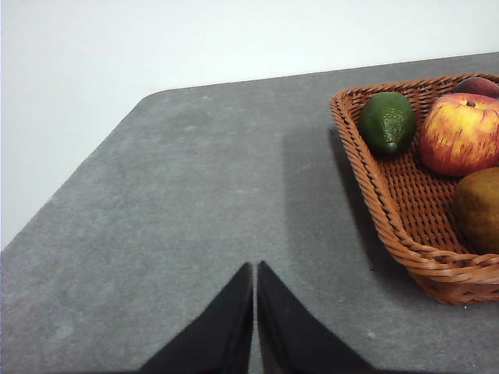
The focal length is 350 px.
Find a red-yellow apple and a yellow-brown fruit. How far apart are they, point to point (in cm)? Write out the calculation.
Red-yellow apple: pixel (460, 132), depth ≈ 29.5 cm
Yellow-brown fruit: pixel (477, 209), depth ≈ 24.5 cm
Gap across the image ≈ 6.3 cm
Depth gap = 29.5 - 24.5 = 5.0 cm
Straight-line distance = sqrt(gap across the image^2 + depth gap^2) = sqrt(6.3^2 + 5.0^2) = 8.0 cm
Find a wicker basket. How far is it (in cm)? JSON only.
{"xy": [390, 202], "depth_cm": 24.0}
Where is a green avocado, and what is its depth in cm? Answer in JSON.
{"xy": [387, 121], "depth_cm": 34.9}
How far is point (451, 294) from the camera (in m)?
0.214
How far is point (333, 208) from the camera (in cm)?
33.5
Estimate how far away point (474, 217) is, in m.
0.247
